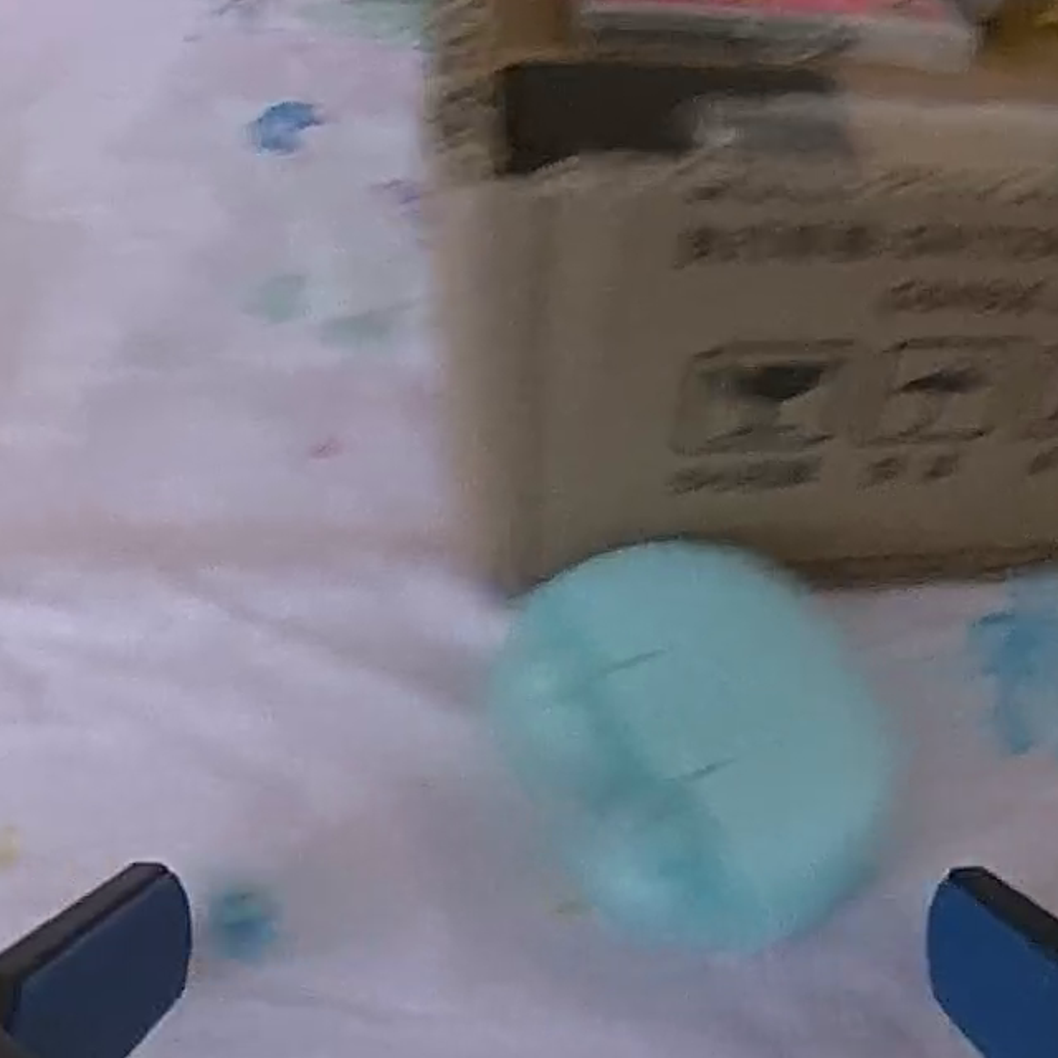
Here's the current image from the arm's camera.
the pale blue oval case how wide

4.5 centimetres

